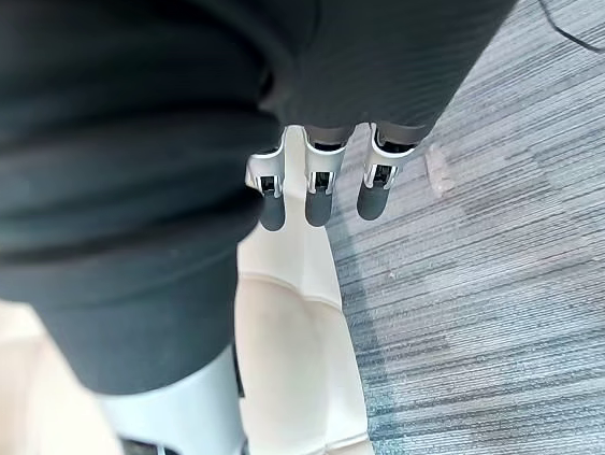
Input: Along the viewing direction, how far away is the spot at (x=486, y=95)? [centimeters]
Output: 65.8 centimetres
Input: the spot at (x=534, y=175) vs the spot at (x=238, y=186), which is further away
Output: The spot at (x=534, y=175)
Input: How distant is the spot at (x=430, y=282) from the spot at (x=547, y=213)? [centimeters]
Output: 21.4 centimetres
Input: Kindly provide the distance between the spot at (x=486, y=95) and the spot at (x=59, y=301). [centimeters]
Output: 77.4 centimetres
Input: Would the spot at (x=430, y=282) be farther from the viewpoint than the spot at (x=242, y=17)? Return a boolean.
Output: True
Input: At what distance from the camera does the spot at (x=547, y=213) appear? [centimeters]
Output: 54.0 centimetres
